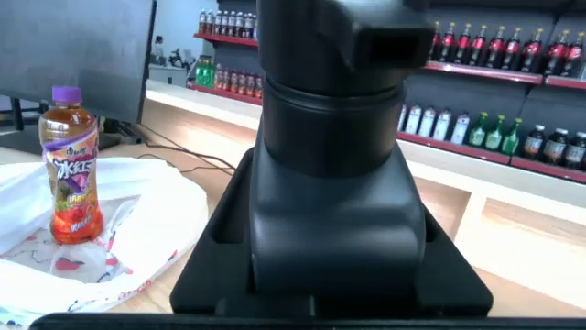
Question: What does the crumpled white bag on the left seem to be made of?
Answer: Thin plastic

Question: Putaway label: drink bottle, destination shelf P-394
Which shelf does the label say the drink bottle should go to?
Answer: P-394

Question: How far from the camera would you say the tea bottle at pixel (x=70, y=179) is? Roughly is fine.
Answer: The photo places the tea bottle at pixel (x=70, y=179) at a depth of 0.40 m.

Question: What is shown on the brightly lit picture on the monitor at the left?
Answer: No picture; the screen looks dark.

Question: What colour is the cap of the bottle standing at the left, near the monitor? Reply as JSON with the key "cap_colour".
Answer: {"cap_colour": "purple"}

